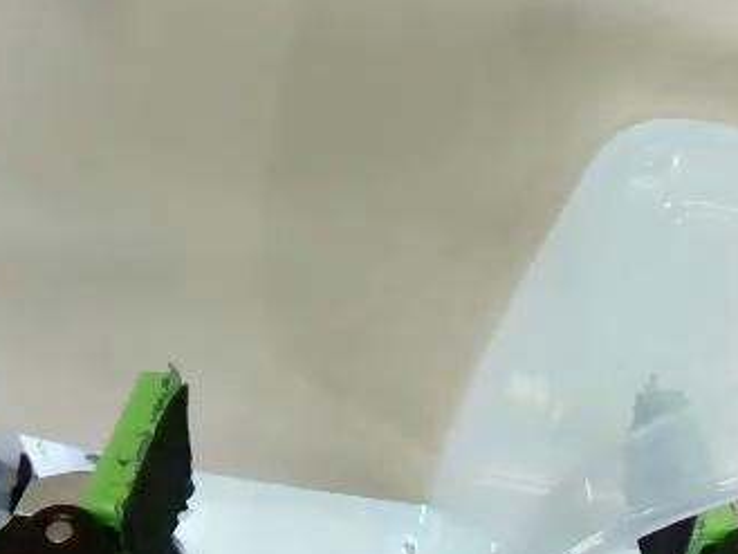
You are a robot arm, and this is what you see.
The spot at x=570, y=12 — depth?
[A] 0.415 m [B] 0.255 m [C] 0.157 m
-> [C]
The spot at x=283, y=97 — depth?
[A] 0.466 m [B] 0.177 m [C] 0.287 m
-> [B]
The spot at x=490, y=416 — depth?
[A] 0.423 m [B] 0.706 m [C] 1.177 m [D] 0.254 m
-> [D]
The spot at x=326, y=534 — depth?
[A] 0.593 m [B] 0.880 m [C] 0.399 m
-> [C]
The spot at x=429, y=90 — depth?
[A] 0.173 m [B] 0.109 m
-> [A]
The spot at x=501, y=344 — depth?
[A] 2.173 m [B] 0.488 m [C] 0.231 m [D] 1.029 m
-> [C]
